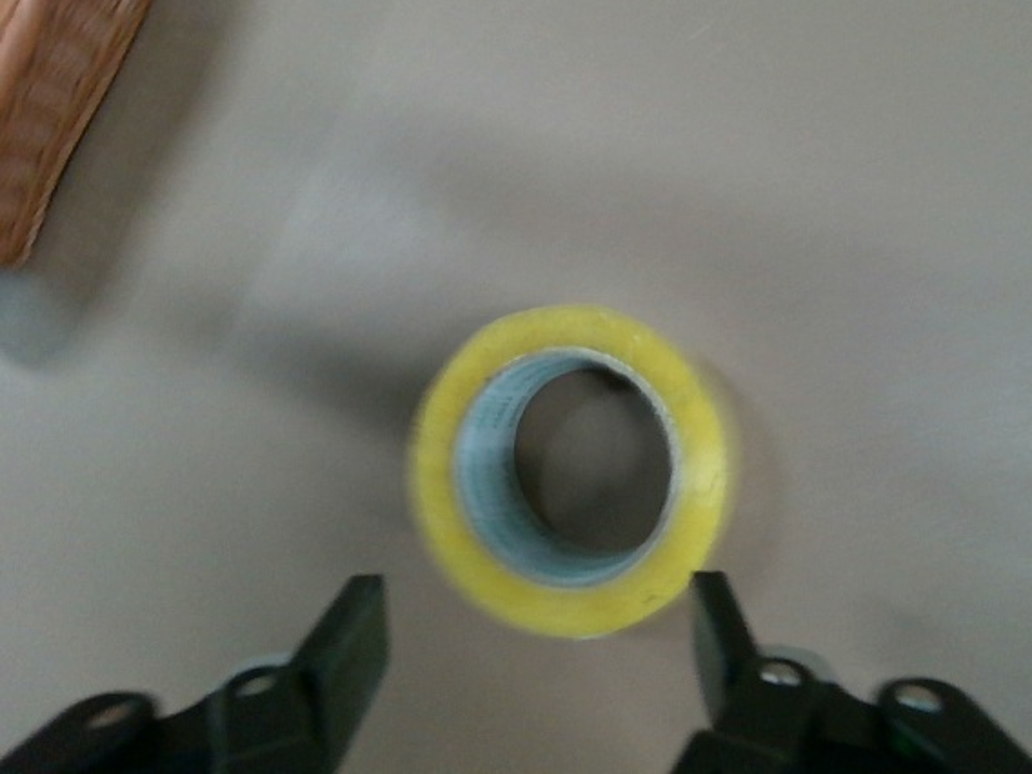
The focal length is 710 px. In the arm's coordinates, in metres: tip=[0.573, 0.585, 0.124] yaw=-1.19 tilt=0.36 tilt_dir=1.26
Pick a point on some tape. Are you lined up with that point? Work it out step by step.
Tape: pixel (436, 484)
Spot straight below the gripper: (638, 523)
Error right in the image ≈ -0.054 m
Error up in the image ≈ 0.021 m
Image right, in the arm's axes = (cos(yaw), sin(yaw)) = (cos(-1.19), sin(-1.19)) = (0.372, -0.928)
Image up, in the arm's axes = (-sin(yaw), cos(yaw)) = (0.928, 0.372)
Move = error right · image right + error up · image up = -0.054 · (0.372, -0.928) + 0.021 · (0.928, 0.372) = (-0.001, 0.058) m
Target = tip + move = (0.573, 0.585) + (-0.001, 0.058) = (0.572, 0.643) m
Distance to move = √((-0.001)² + 0.058²) = 0.058 m
Lined up (within 0.02 m)? 0.058 ≥ 0.02, so no
